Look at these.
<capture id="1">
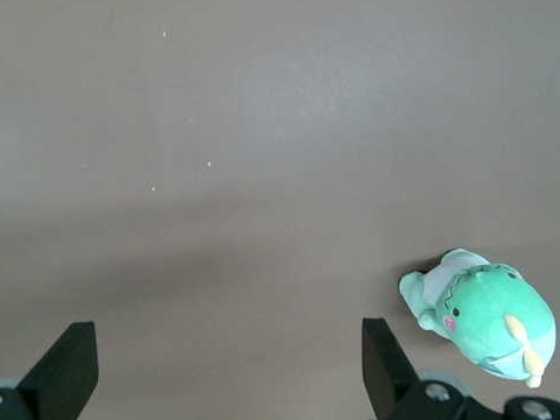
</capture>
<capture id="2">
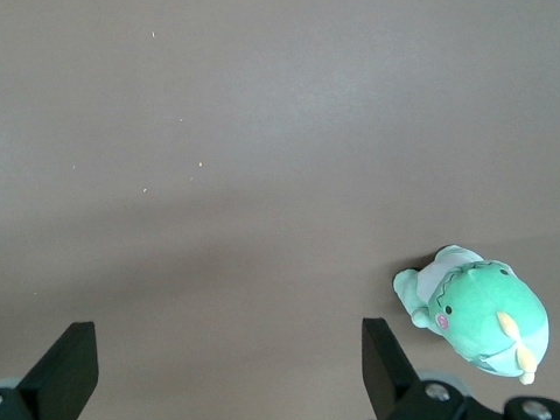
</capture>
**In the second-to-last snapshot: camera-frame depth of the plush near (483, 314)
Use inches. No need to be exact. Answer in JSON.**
{"result_in": 17}

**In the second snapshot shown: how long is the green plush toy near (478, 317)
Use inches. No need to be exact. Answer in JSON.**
{"result_in": 6}

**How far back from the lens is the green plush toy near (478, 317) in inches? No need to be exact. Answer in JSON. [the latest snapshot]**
{"result_in": 17}

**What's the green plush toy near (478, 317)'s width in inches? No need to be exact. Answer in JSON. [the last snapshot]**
{"result_in": 4}

